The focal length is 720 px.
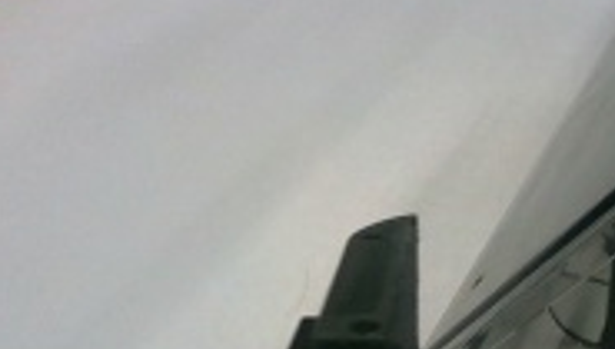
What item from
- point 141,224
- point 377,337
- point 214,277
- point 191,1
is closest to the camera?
point 377,337

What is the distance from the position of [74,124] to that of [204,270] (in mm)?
117

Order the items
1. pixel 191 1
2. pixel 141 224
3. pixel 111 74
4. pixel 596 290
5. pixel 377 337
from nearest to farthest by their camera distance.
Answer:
pixel 377 337 < pixel 596 290 < pixel 141 224 < pixel 111 74 < pixel 191 1

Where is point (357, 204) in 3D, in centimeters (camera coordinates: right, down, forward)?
(1.8, 1.1, 25.1)

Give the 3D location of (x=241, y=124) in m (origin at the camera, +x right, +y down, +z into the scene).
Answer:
(-0.025, -0.019, 0.304)

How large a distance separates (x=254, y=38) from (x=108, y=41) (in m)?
0.073

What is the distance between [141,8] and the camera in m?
0.410

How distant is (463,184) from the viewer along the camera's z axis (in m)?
0.250

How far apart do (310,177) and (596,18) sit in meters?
0.170

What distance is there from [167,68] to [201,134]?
6.2 centimetres

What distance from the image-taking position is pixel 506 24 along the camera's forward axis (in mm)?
341

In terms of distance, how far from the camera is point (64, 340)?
0.222 meters

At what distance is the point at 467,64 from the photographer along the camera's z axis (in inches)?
12.43

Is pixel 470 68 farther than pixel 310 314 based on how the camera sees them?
Yes

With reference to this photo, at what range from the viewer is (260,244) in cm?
24.2

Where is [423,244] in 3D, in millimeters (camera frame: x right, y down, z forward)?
(37, 22, 229)

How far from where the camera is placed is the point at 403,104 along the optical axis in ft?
0.974

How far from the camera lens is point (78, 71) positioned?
1.185 ft

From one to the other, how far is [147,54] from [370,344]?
12.12 inches

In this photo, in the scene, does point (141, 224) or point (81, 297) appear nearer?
point (81, 297)

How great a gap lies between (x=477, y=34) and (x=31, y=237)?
0.205 meters

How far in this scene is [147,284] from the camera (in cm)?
23.6

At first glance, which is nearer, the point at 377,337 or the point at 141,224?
the point at 377,337
